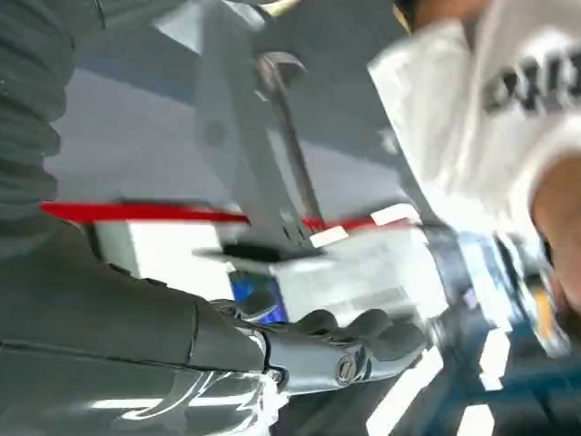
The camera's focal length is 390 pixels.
depth at the surface at (489, 191) - 58.7 centimetres
the surface at (531, 145) / the surface at (519, 209) distance - 9.8 centimetres
real distance the surface at (457, 135) to the surface at (528, 74) - 13.9 centimetres
straight-line distance the surface at (448, 187) to the surface at (489, 191) - 6.1 centimetres
measured depth of the surface at (448, 187) - 61.0 centimetres
depth to the surface at (528, 74) - 56.7 centimetres
